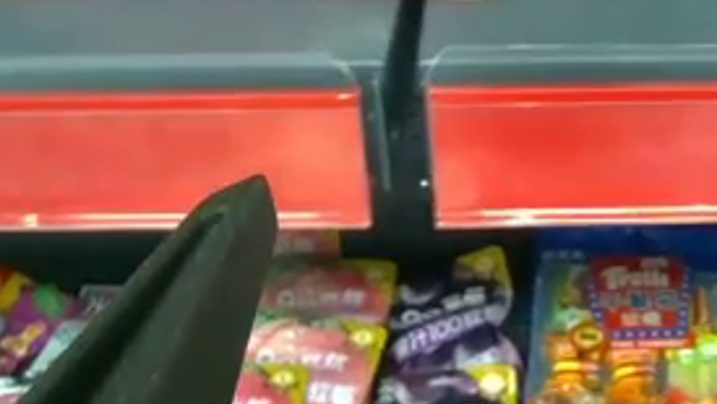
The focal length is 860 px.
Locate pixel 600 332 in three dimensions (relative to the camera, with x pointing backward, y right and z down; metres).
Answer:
(-0.563, 0.165, 0.089)

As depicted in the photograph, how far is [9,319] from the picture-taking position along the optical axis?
0.720 m

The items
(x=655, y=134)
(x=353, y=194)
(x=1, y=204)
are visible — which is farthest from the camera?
(x=1, y=204)

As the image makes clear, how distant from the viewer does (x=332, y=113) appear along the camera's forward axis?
0.240 m

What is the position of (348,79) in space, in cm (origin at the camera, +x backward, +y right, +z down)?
(-24.0, -0.1, -3.3)

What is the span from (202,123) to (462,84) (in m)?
0.072

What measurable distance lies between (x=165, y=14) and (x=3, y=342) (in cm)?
50.5

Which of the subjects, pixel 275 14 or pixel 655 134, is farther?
pixel 275 14

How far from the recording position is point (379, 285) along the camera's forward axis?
670mm

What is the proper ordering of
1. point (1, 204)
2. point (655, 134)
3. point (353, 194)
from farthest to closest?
point (1, 204) > point (353, 194) > point (655, 134)

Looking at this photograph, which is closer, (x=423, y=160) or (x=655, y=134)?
(x=655, y=134)

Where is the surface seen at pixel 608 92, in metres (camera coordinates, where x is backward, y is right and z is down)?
(-0.219, 0.066, -0.029)

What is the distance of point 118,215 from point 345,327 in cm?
39.6

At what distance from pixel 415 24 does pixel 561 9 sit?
4.7 cm

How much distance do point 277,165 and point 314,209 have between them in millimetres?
16

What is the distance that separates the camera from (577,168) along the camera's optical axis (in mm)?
226

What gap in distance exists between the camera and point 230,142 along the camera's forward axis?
249 millimetres

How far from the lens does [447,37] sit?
0.242m

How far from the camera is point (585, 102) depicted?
0.222 metres

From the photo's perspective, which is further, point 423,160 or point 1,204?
point 1,204

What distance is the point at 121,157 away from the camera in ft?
0.846

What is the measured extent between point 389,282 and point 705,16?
0.461 m

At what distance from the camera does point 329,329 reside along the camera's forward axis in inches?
25.34
